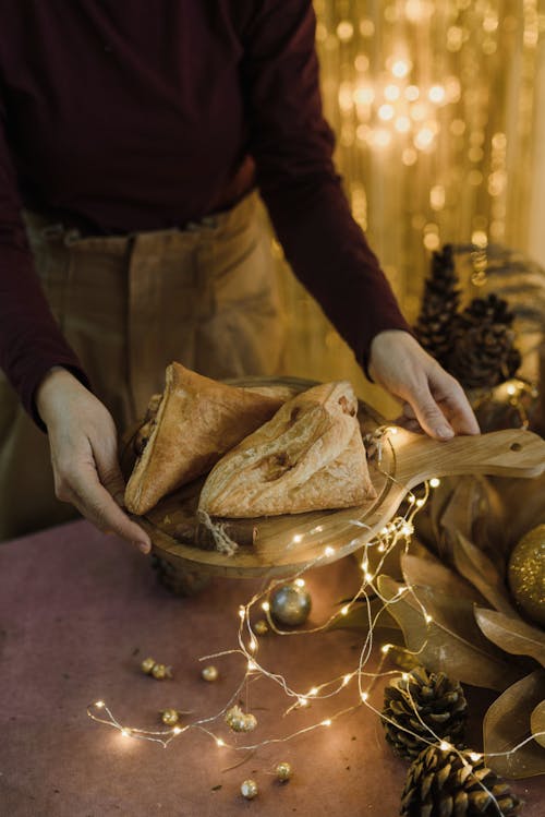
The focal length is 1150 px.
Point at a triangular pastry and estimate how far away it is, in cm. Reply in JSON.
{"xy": [295, 460], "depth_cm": 95.4}
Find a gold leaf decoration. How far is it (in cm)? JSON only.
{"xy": [446, 635], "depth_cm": 95.2}
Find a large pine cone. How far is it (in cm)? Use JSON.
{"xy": [438, 305], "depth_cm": 133.5}
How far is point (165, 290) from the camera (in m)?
1.316
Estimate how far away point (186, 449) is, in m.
0.986
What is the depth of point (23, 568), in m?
1.162
